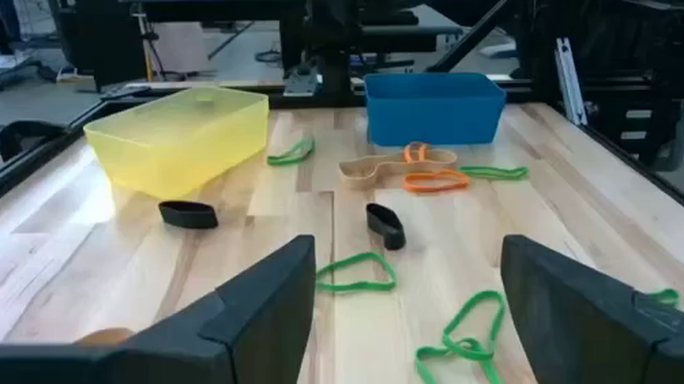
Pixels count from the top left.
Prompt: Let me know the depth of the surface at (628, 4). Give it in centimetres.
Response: 65.1

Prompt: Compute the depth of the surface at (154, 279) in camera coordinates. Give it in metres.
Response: 0.371

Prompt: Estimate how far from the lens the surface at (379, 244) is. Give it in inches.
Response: 15.8

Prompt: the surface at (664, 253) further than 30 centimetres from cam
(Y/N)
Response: Y

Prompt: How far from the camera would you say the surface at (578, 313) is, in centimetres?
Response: 7.2

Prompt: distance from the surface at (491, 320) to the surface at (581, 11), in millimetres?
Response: 577

